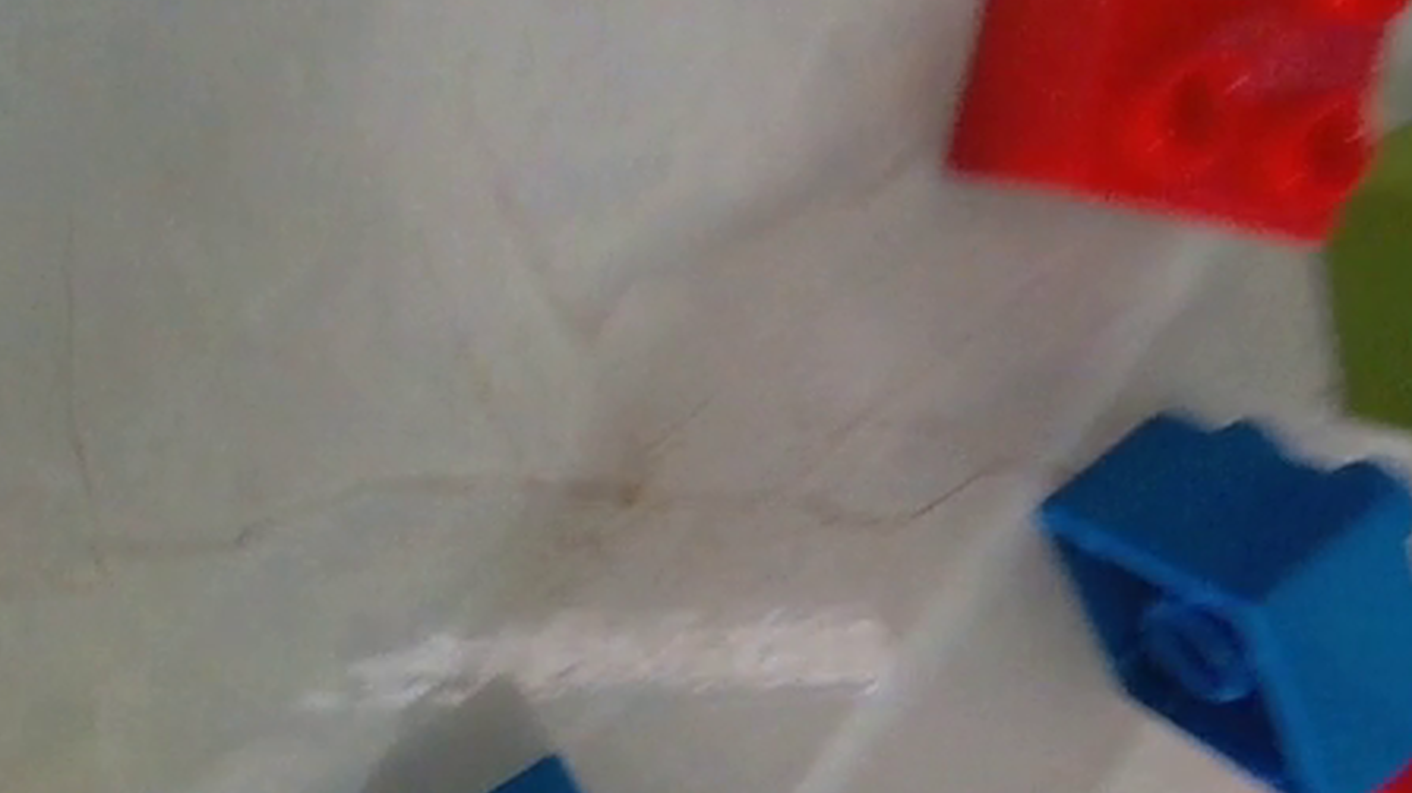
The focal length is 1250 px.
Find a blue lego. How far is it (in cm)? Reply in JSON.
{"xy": [1258, 601], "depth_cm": 11.1}
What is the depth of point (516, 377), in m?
0.111
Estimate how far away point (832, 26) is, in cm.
11.2
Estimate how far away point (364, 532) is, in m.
0.110
